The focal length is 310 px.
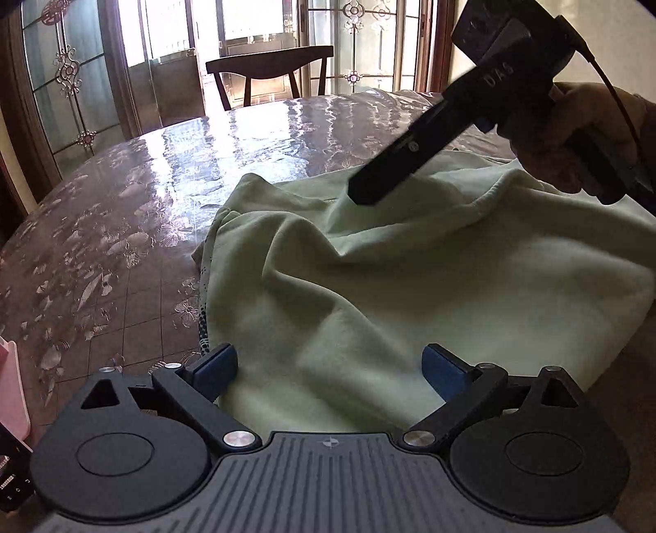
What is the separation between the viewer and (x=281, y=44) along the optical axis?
5.878 ft

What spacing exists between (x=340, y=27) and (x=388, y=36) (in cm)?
41.7

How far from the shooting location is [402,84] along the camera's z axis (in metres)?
2.21

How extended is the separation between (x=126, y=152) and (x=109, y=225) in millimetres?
282

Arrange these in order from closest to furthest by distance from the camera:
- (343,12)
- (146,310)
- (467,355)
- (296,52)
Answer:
1. (467,355)
2. (146,310)
3. (296,52)
4. (343,12)

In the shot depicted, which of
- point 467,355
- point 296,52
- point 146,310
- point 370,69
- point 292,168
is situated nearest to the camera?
point 467,355

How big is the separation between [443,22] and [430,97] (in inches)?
81.72

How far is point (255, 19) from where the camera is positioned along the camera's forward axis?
5.284 ft

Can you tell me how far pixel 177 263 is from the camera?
244 mm

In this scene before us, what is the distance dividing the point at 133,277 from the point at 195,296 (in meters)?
0.07

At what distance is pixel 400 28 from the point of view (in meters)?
1.81

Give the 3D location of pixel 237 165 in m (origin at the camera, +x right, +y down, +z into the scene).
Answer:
(-0.119, -0.140, 0.369)

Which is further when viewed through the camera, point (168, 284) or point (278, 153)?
point (278, 153)

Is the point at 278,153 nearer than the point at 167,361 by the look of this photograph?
No

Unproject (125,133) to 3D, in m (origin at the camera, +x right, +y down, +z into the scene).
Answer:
(-1.492, -1.017, 1.702)

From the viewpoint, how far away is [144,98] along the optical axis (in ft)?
5.56

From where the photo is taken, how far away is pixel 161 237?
27.1cm

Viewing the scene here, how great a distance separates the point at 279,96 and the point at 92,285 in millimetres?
2366

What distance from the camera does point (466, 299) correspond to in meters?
0.19

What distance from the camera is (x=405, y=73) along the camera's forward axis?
7.020ft

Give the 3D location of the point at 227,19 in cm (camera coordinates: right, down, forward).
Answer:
(-74.0, -183.6, 155.5)

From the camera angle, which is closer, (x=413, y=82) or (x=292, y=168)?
(x=292, y=168)

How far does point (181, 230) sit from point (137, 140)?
16.24 inches
